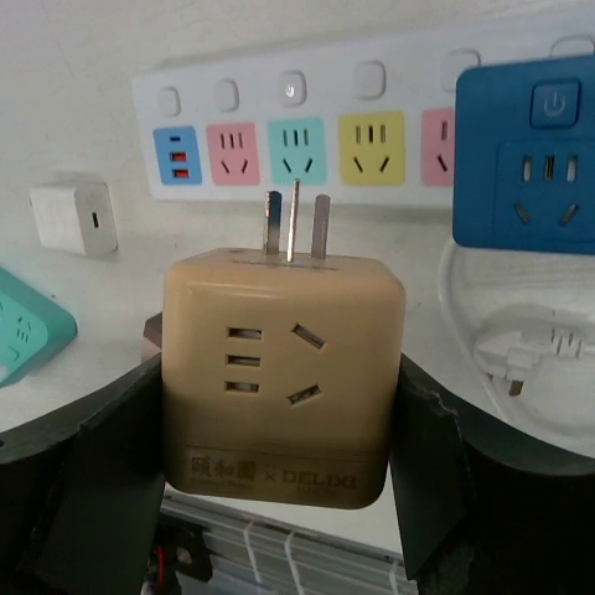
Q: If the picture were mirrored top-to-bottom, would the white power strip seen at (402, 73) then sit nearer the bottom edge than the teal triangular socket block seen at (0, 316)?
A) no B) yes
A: B
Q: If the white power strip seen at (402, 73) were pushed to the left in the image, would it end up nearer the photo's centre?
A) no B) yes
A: B
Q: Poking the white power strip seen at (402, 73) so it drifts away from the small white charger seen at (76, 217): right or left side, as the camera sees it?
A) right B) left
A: B
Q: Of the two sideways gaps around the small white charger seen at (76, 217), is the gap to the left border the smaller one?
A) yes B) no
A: A
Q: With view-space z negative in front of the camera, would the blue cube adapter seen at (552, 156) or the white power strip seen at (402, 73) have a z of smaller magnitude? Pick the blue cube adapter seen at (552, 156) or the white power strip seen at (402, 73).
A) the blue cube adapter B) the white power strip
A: A
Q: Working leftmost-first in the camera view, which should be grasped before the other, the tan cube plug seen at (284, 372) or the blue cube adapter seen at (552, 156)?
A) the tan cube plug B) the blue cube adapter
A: A
